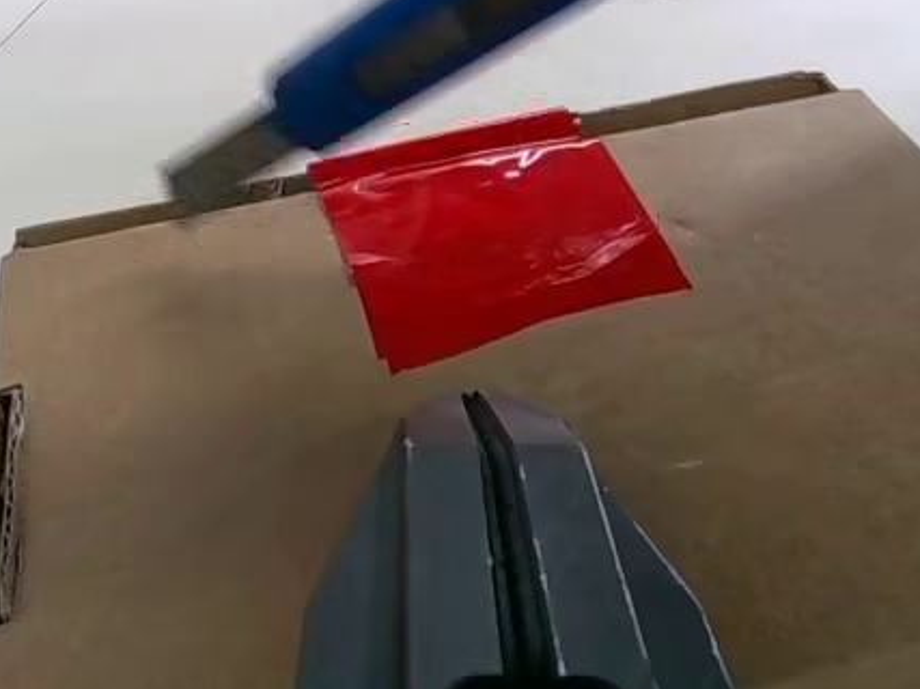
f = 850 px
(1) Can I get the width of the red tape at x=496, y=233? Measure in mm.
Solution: Approx. 49 mm.
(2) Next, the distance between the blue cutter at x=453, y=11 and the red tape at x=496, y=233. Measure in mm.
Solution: Approx. 34 mm.
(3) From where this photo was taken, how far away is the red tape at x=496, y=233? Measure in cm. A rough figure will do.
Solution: Approx. 14 cm.
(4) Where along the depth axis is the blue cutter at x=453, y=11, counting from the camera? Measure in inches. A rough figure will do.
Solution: Approx. 5 in.
